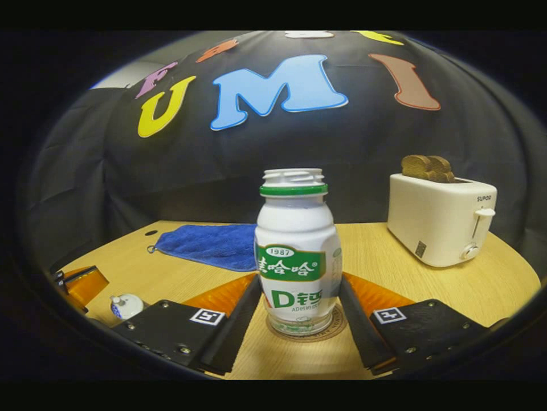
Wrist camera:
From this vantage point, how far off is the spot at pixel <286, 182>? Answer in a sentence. In this image, the depth of the spot at pixel <286, 182> is roughly 9.8 cm.
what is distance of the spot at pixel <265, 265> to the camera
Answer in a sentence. Seen from the camera, the spot at pixel <265, 265> lies at a depth of 10.3 cm.
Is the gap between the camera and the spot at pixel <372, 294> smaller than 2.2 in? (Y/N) N
